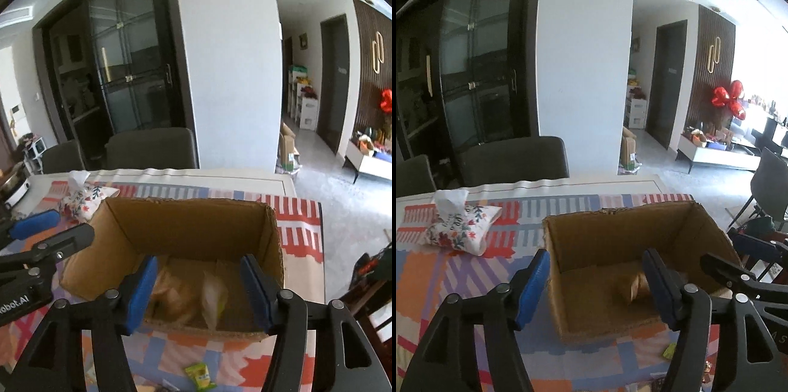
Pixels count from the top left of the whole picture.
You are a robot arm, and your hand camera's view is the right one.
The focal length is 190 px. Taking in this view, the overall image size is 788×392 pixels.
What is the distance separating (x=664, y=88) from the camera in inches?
99.58

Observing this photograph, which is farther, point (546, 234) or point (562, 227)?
point (562, 227)

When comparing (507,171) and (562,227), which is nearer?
(562,227)

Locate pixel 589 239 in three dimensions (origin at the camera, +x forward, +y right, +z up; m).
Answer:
(0.265, -0.003, -0.064)

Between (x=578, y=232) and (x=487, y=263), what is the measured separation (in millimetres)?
227

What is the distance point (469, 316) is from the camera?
0.055m

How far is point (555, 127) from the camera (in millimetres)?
1191

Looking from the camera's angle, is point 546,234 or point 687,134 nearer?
point 546,234

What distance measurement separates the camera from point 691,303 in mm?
59

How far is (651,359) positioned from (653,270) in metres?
0.245

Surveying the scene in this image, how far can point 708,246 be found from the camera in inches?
9.19

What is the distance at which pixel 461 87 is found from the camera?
3.067 ft

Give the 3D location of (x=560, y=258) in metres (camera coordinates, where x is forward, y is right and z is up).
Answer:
(0.284, -0.050, -0.100)

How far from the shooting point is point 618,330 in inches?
5.01

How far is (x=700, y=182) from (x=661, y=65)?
2123mm

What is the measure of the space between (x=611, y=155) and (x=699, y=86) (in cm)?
160.9

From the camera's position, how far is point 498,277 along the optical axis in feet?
0.990
